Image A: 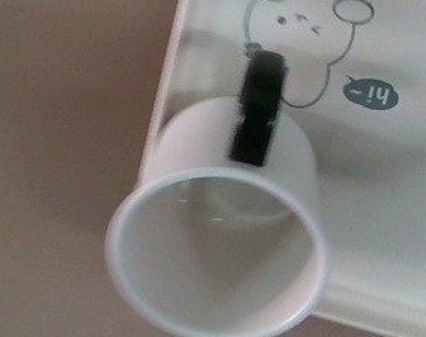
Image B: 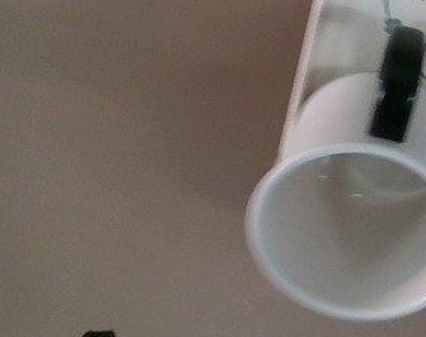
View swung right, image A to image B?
no
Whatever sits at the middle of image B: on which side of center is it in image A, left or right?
left
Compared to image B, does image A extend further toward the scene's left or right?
right
